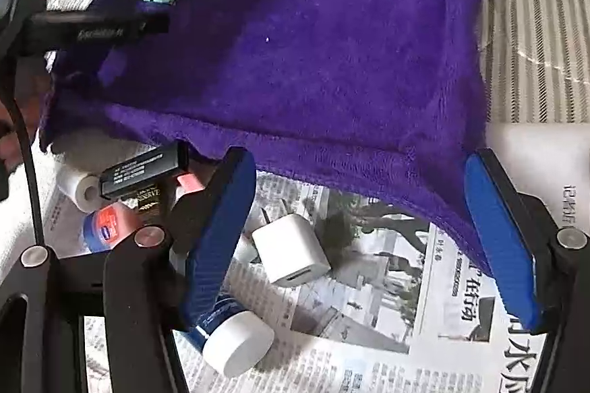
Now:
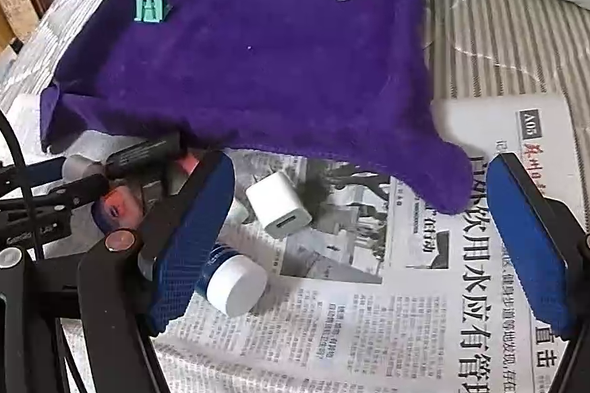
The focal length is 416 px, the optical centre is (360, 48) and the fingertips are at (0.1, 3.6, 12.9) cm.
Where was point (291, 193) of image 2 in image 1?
[307, 240]
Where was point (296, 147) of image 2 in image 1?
[317, 173]
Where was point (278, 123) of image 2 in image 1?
[299, 139]
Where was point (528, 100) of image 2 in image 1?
out of view
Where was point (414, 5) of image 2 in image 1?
out of view
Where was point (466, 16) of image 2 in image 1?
[532, 11]
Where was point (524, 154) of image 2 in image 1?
out of view
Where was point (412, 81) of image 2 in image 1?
[464, 93]
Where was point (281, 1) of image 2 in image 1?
out of view
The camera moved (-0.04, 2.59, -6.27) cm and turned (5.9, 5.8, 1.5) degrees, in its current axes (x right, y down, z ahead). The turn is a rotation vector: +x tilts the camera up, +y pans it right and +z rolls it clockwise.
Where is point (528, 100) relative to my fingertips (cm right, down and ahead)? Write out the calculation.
Match in image 1: out of view, so can't triangulate
Depth ≈ 25.3 cm
Right of the camera ≈ 10.9 cm
Down from the camera ≈ 3.4 cm
Offset = (right, down, depth) - fingertips = (10.9, 3.4, 25.3) - (0.1, 3.6, 12.9) = (10.8, -0.2, 12.4) cm
Between the fingers? no
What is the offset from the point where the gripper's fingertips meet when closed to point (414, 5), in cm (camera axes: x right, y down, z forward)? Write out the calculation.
Match in image 1: out of view, so can't triangulate
Depth ≈ 30.0 cm
Right of the camera = (x - centre x) * depth / focal length = (414 - 360) * 30.0 / 416 = 3.9 cm
Down from the camera = (y - centre y) * depth / focal length = (5 - 48) * 30.0 / 416 = -3.1 cm
Offset = (right, down, depth) - fingertips = (3.9, -3.1, 30.0) - (0.1, 3.6, 12.9) = (3.8, -6.7, 17.1) cm
Between the fingers? no
